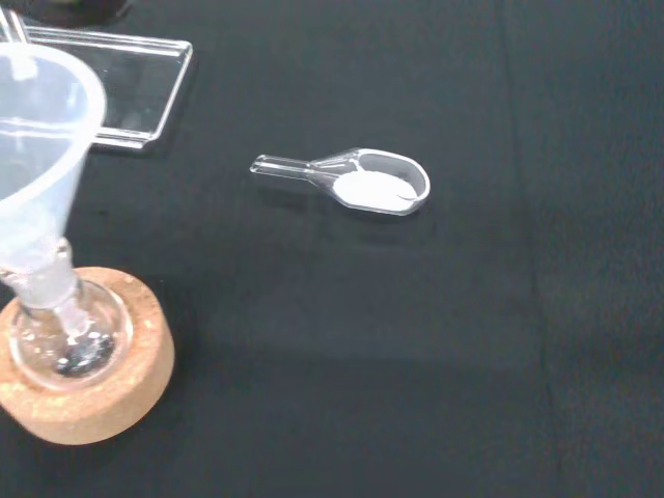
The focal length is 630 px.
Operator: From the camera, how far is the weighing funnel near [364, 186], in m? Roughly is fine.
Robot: Looks like 0.41 m.
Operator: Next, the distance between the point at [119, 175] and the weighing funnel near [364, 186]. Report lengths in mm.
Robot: Looks like 163 mm.
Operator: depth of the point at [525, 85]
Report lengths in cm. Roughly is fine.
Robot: It's about 48 cm away.
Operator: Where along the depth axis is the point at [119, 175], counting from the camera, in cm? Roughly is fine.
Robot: The camera is 42 cm from the point at [119, 175].
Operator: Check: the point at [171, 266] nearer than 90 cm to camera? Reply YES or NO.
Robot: YES
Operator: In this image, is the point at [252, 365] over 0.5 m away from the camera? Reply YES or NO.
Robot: NO
